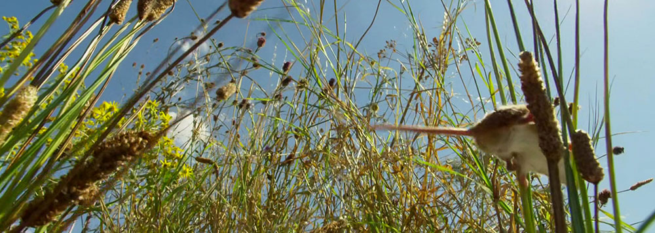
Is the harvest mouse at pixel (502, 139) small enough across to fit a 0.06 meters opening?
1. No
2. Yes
2. Yes
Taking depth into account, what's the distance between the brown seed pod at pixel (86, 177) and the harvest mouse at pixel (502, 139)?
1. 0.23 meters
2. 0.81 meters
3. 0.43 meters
1. 0.23 meters
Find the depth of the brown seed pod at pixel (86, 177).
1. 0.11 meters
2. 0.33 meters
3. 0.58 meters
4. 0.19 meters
2. 0.33 meters
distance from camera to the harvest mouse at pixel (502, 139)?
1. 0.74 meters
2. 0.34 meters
2. 0.34 meters
